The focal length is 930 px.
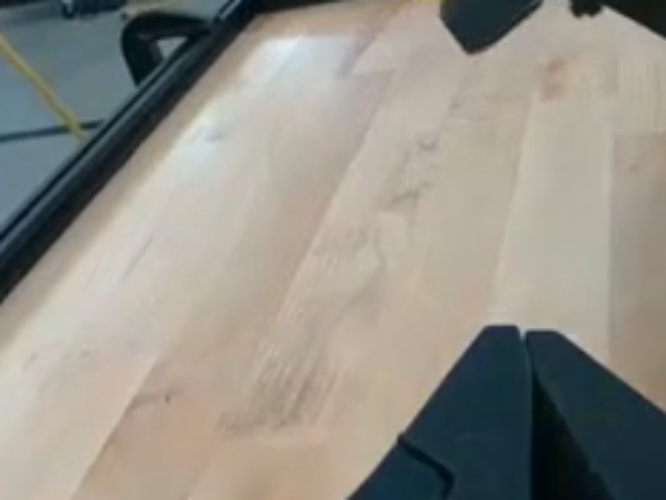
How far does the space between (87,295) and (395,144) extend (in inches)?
6.83

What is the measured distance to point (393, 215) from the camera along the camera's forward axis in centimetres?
43.9

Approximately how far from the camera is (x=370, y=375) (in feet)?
1.147

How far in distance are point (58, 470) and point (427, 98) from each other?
0.289m

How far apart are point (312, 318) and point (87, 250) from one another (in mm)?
165

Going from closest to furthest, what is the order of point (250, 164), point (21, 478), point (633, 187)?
point (21, 478), point (633, 187), point (250, 164)

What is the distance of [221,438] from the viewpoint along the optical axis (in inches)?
13.63

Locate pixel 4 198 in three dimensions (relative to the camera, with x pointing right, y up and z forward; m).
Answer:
(-0.875, 0.142, 2.620)

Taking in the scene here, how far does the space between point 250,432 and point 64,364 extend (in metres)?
0.113

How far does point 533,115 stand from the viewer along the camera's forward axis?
48.0cm

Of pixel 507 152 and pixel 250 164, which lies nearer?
pixel 507 152

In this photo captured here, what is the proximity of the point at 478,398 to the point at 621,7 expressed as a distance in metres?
0.231

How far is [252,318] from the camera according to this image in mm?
403

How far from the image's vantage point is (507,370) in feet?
0.308

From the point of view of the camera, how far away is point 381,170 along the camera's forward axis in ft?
1.575

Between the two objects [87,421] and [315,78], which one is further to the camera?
[315,78]

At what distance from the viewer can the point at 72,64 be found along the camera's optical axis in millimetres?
3430

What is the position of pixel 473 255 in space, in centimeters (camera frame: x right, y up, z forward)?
(6.1, -0.2, 39.3)

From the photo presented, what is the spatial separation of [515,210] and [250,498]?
17.7cm

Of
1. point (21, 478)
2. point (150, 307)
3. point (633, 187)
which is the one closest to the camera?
point (21, 478)

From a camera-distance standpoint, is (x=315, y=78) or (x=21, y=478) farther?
(x=315, y=78)

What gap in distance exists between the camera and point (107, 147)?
57.9 centimetres

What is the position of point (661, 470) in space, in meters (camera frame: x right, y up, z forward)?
(0.026, -0.017, 0.070)
